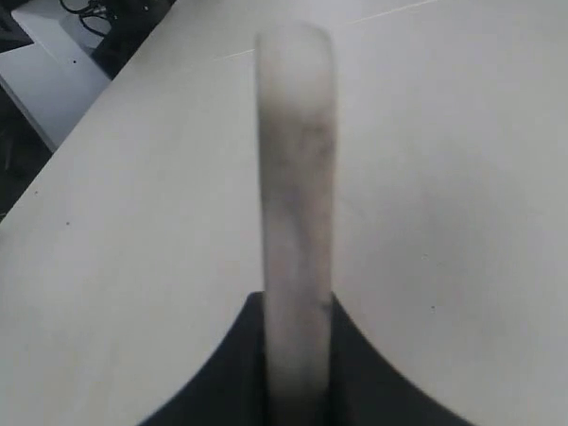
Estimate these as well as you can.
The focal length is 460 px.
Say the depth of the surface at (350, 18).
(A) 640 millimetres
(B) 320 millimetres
A
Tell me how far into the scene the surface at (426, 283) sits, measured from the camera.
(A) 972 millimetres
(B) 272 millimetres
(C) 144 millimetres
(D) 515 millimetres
B
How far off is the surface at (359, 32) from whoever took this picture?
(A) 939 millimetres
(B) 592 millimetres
B
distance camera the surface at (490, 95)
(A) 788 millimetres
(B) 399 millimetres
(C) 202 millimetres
B
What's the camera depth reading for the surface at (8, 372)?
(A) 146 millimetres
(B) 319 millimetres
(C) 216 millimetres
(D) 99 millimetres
B
